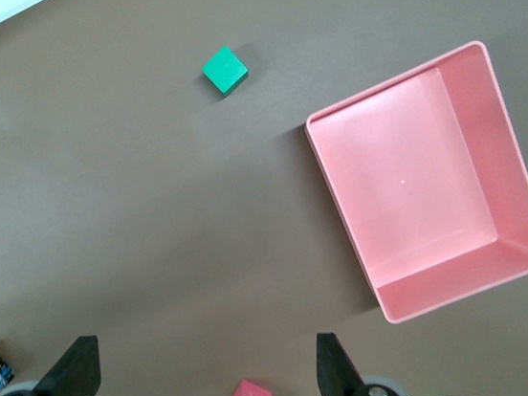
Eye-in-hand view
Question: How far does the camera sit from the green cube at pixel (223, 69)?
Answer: 0.530m.

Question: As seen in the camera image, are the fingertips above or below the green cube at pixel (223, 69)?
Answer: Below.

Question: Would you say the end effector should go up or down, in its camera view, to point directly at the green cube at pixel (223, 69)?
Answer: Up.

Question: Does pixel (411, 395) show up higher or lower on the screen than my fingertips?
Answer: Lower.

